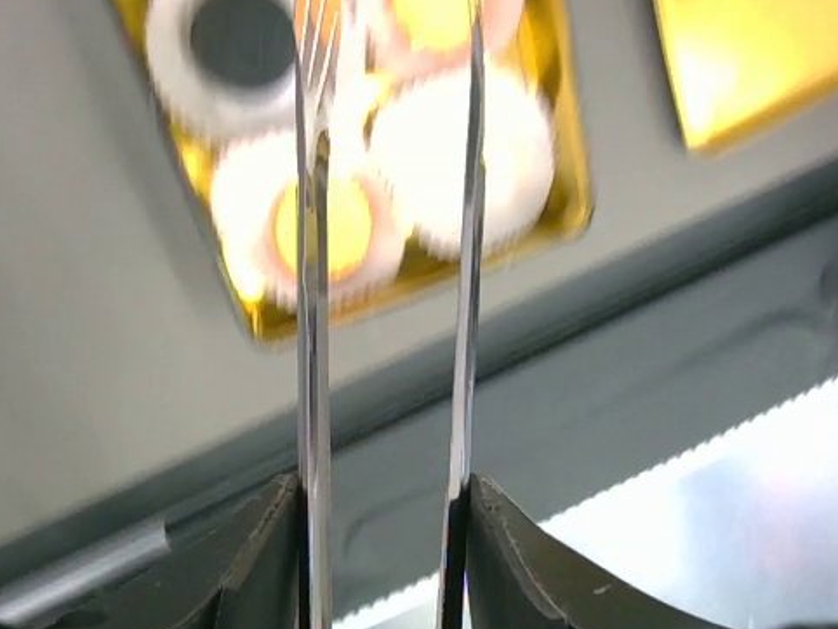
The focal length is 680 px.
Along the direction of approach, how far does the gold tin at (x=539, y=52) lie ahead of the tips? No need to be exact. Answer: 24 centimeters
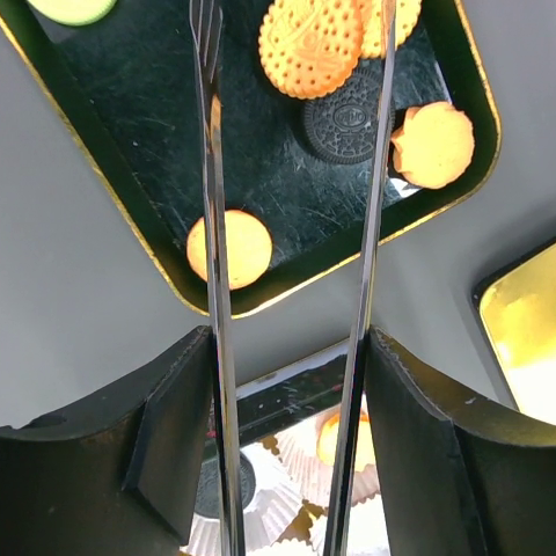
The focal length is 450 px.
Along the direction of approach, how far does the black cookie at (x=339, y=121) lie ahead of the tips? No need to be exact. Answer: 12 centimeters
